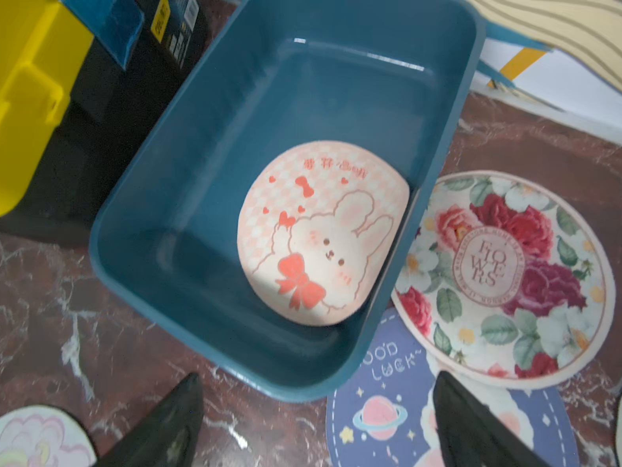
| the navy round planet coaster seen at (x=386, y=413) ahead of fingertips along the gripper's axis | 6.9 centimeters. |
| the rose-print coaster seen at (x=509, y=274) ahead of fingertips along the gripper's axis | 13.0 centimeters. |
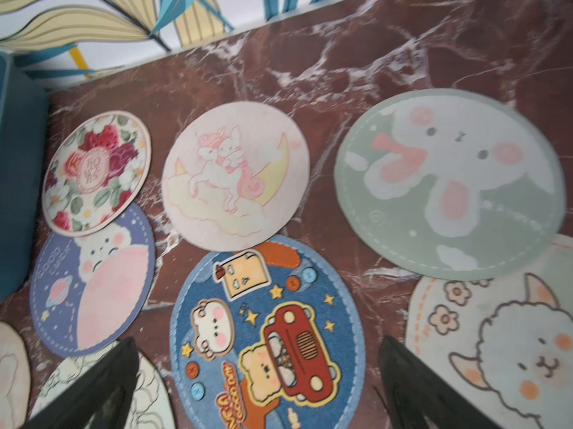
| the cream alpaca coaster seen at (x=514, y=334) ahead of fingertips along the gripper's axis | 6.2 centimeters. |
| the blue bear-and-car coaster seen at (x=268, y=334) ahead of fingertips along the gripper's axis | 9.0 centimeters. |
